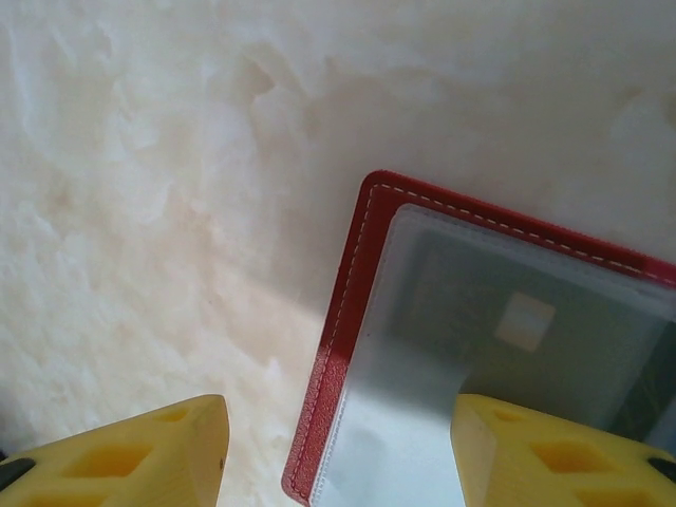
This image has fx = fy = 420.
**Tell me how far it is between the surface at (563,101) and the surface at (300,486). Measure in cm. Roughly is fine. Return JSON.**
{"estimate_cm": 13}

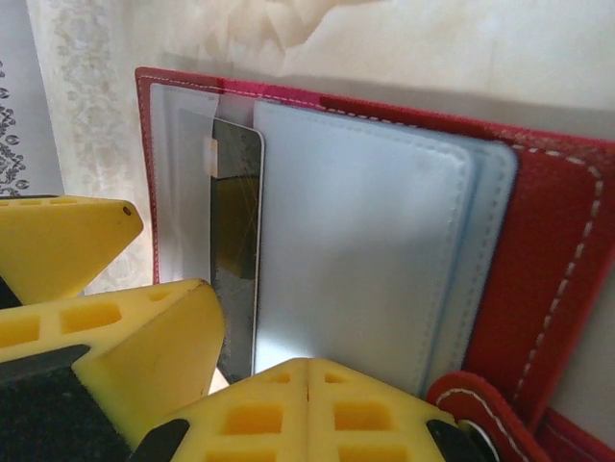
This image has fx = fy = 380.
**Tell me how far it is between the surface at (451,283) and the surface at (60,257). Measure in cm. Roughly is fine. Return JSON.**
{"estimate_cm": 16}

